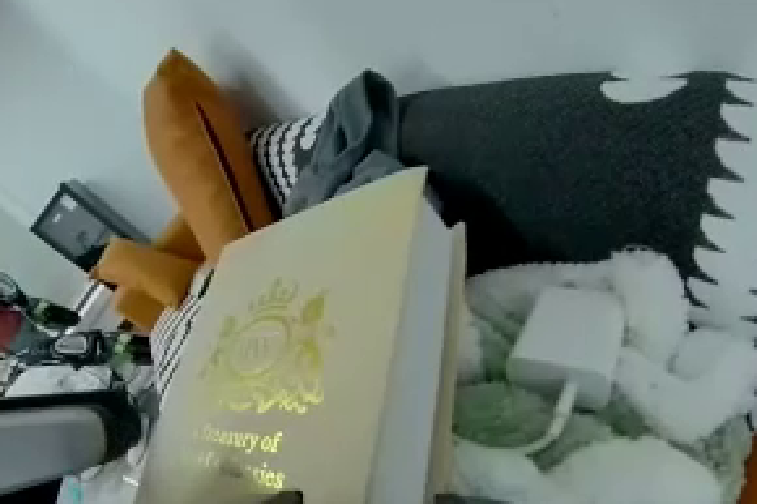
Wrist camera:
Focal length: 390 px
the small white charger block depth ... 17.8cm
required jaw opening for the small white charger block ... 4.6cm
